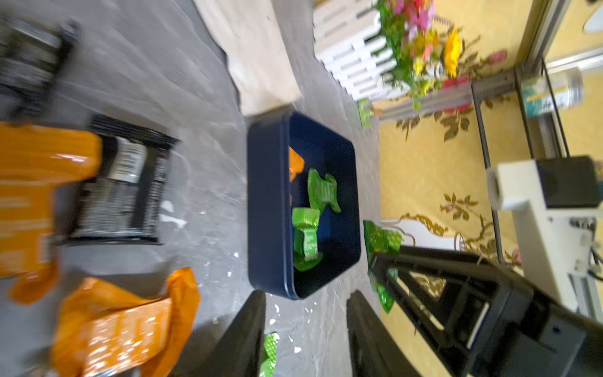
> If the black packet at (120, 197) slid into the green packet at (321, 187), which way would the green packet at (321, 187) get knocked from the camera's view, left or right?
right
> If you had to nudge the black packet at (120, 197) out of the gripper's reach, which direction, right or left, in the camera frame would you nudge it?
left
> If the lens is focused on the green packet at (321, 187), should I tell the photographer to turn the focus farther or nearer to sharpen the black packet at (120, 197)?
nearer
